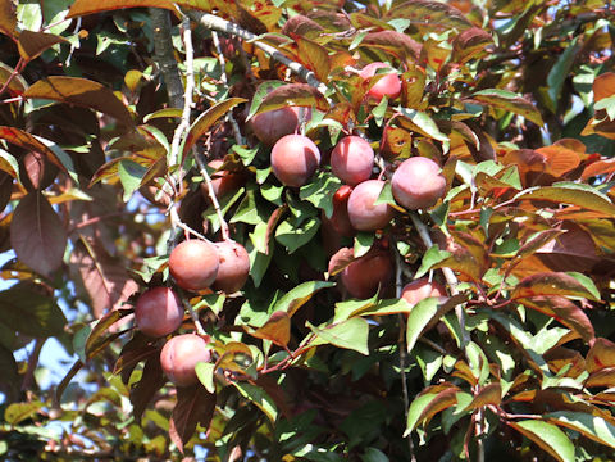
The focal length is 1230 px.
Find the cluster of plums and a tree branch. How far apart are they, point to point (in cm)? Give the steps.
Cluster of plums: at (342, 220), depth: about 93.5 cm
Tree branch: at (259, 44), depth: about 99.8 cm
Offset in the image plane: about 15.7 cm
Depth offset = 99.8 - 93.5 = 6.3 cm
Total distance = sqrt(offset in the image plane^2 + depth offset^2) = sqrt(15.7^2 + 6.3^2) = 16.9 cm
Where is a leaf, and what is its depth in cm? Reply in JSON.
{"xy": [81, 95], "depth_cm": 96.7}
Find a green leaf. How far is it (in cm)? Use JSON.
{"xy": [509, 103], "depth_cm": 100.6}
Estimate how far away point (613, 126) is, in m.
1.065
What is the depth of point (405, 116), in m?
0.921
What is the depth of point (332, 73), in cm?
93.3
